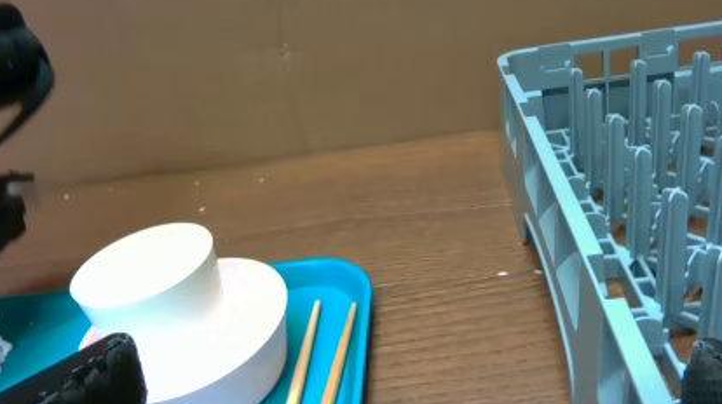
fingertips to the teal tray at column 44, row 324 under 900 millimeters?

yes

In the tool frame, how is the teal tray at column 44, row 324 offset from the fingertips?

left by 280 millimeters, down by 220 millimeters, forward by 262 millimeters

